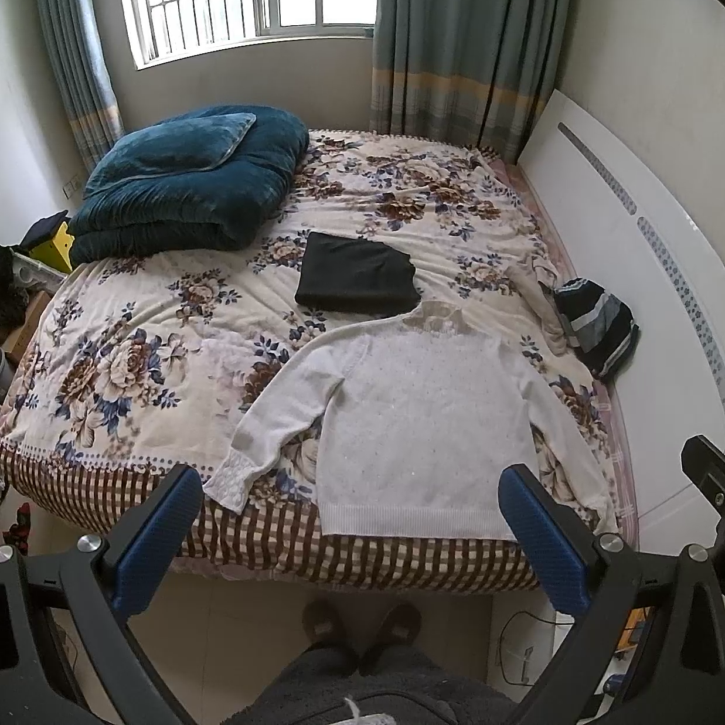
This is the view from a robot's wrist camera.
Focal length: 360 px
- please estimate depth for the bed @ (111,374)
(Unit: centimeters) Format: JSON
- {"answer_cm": 77.7}
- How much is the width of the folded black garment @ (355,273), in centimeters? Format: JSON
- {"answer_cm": 29.7}
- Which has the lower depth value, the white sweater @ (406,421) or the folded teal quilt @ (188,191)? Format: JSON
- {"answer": "white sweater"}
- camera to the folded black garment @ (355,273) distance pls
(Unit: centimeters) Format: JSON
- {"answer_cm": 90.8}
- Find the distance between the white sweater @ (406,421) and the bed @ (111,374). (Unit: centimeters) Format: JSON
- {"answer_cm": 73.9}
